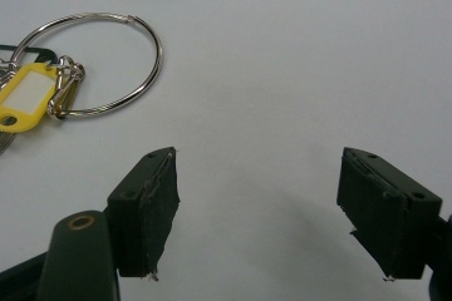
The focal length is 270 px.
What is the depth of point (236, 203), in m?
0.127
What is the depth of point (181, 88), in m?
0.159
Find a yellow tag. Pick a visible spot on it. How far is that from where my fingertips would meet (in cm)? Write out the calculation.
Where the fingertips would meet: at (255, 166), depth ≈ 11.2 cm
Yellow tag: at (15, 109), depth ≈ 13.4 cm
Forward = object depth - fingertip depth = 13.4 - 11.2 = 2.2 cm
Right of the fingertips ≈ -11.7 cm
Down from the fingertips ≈ -2.7 cm
Distance = sqrt(forward^2 + right^2 + down^2) = sqrt(2.2^2 + (-11.7)^2 + (-2.7)^2) = 12.2 cm
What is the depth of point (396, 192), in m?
0.068
